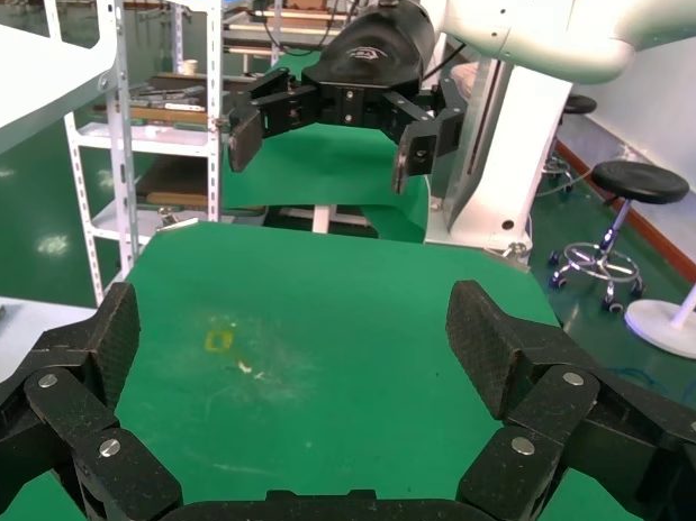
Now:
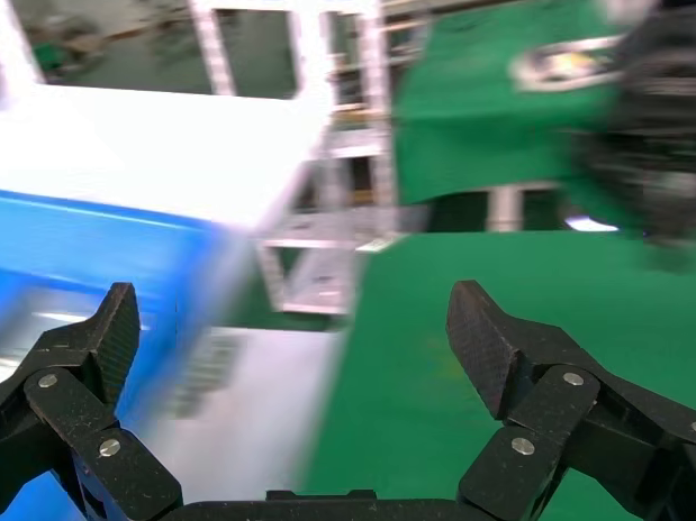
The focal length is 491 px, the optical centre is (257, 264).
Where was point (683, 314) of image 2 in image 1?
[405, 307]
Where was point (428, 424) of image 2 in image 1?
[160, 388]
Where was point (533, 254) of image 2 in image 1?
[304, 247]
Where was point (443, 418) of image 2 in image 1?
[176, 382]
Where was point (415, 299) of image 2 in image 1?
[186, 274]
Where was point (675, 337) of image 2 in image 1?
[394, 324]
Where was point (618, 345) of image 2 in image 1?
[350, 327]
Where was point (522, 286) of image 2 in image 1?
[286, 273]
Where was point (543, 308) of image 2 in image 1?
[298, 292]
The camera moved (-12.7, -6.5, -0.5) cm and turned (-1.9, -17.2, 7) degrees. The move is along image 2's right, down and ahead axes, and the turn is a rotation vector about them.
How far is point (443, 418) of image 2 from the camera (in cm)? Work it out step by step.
In image 1: (176, 382)
Lens distortion: small
Without the rotation = (176, 382) rotated by (1.9, 17.2, -7) degrees = (338, 365)
Parallax in x = 338 - 443 = -105 px
Pixels from centre = 338 - 257 = 81 px
Depth = (focal length * move right - pixels from centre * move ahead) / parallax = (491 * (-12.7) - 81 * (-0.5)) / (-105) = (-6235.7 - (-40.5)) / (-105) = -6195.2 / (-105) = 59.0 cm
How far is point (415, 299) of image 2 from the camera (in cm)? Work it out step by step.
In image 1: (186, 274)
Lens distortion: small
Without the rotation = (186, 274) rotated by (1.9, 17.2, -7) degrees = (335, 257)
Parallax in x = 335 - 415 = -80 px
Pixels from centre = 335 - 257 = 78 px
Depth = (focal length * move right - pixels from centre * move ahead) / parallax = (491 * (-12.7) - 78 * (-0.5)) / (-80) = (-6235.7 - (-39)) / (-80) = -6196.7 / (-80) = 77.5 cm
